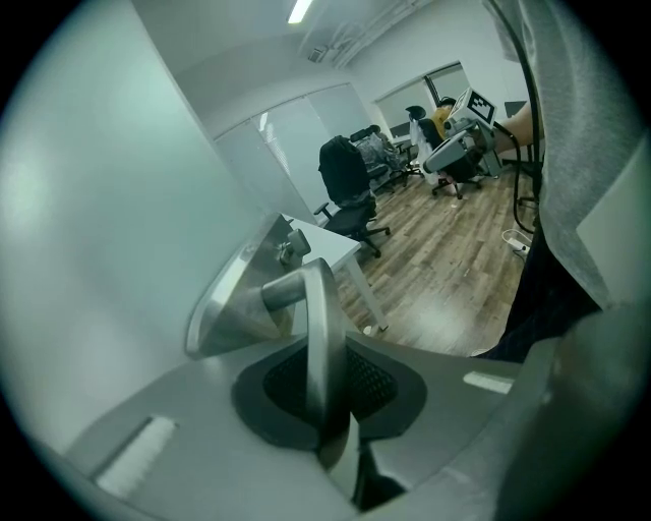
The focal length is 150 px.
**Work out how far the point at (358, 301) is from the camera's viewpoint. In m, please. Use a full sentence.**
Judging by eye, the point at (358, 301) is 1.233 m from the camera.

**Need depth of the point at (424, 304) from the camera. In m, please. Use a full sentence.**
The estimated depth of the point at (424, 304) from the camera is 0.913 m.

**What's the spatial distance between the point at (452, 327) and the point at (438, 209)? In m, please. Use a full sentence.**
The vector from the point at (452, 327) to the point at (438, 209) has a length of 1.339 m.

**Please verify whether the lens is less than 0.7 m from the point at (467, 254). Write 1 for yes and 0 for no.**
0

